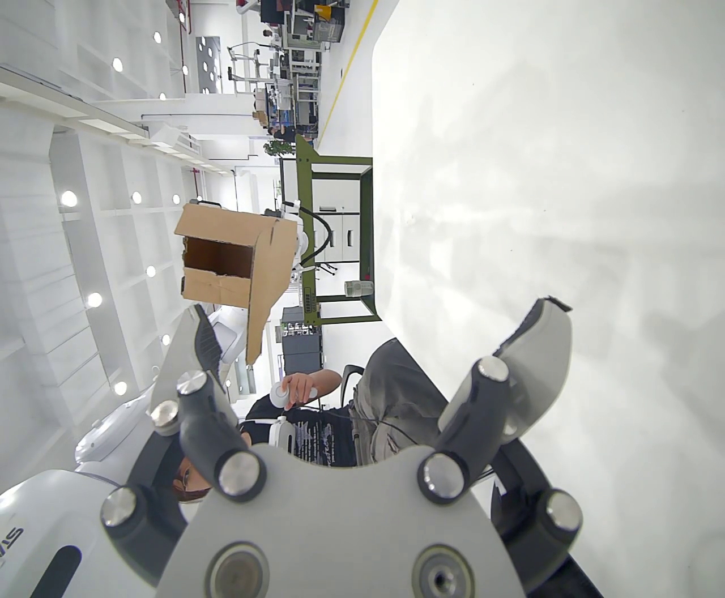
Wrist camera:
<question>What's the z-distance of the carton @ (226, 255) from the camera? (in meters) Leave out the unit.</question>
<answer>0.25</answer>
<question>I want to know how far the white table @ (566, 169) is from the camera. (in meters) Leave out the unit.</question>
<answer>0.18</answer>
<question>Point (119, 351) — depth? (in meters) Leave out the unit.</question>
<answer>4.25</answer>
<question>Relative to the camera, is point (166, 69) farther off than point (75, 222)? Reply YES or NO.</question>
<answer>YES.</answer>
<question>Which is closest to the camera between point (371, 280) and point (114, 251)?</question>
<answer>point (371, 280)</answer>
